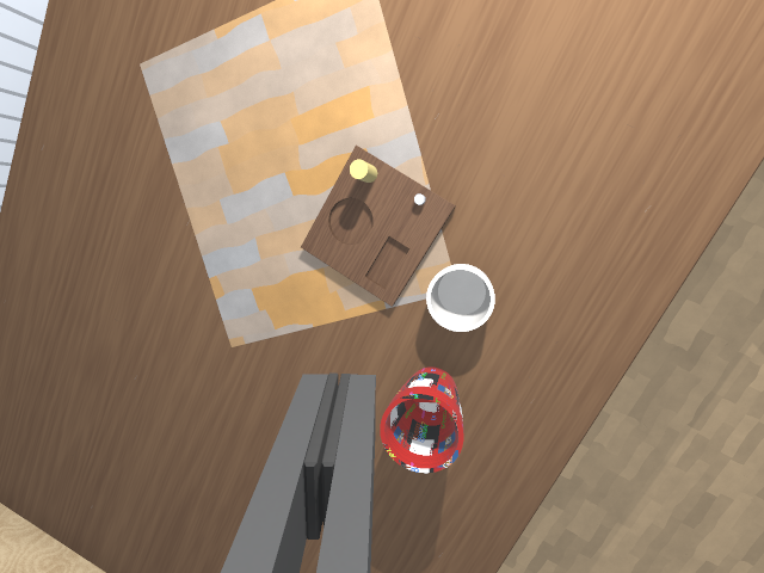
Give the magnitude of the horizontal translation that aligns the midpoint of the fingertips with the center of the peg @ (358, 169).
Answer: 117 mm
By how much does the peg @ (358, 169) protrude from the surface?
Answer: 39 mm
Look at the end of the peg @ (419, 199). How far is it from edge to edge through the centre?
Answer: 10 mm
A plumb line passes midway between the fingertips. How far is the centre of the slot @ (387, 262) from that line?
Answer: 57 mm
